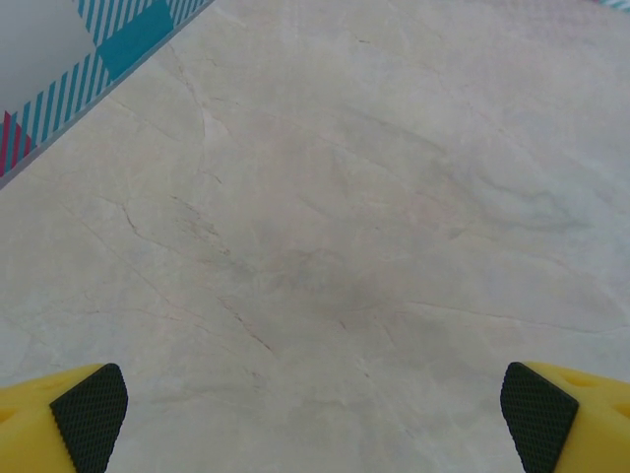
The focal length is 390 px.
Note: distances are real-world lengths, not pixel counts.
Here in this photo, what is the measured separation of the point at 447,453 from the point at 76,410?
0.165 meters

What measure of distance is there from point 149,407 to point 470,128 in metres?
0.260

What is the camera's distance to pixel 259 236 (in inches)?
8.96

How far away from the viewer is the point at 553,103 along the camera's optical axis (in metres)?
0.281

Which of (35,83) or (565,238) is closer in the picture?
(565,238)

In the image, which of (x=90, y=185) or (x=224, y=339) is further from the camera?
(x=90, y=185)

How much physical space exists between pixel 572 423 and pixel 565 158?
24.2 centimetres

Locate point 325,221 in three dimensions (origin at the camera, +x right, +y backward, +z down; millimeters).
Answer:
(10, -233, -10)

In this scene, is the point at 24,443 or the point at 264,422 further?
the point at 264,422

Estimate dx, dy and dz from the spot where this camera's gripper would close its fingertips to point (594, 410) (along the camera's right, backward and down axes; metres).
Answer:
(0.049, 0.026, -0.005)

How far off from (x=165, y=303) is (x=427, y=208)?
0.533 feet

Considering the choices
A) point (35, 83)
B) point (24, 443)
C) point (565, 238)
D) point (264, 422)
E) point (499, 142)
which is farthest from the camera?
point (35, 83)

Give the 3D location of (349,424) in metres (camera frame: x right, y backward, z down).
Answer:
(0.019, -0.184, 0.089)

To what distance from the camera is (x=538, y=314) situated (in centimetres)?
21.0

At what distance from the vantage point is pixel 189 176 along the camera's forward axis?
0.804ft

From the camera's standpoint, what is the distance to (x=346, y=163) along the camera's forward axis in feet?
0.828

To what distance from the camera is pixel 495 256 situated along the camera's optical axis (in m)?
0.225

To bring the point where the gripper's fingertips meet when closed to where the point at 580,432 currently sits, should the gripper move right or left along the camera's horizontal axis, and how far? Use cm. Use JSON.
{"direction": "right", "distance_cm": 4.8}

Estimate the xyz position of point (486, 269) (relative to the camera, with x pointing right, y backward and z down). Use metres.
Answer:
(0.102, -0.221, 0.018)

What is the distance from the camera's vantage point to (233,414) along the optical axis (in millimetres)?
184

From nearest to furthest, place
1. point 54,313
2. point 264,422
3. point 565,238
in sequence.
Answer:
point 264,422, point 54,313, point 565,238

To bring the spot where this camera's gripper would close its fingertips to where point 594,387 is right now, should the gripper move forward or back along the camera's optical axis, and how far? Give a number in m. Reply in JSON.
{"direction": "back", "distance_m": 0.018}

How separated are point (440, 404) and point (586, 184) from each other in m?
0.175

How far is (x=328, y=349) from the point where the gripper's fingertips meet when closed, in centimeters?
10.9

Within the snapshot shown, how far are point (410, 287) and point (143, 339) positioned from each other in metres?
0.146

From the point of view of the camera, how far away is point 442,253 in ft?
0.738

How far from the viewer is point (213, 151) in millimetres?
254
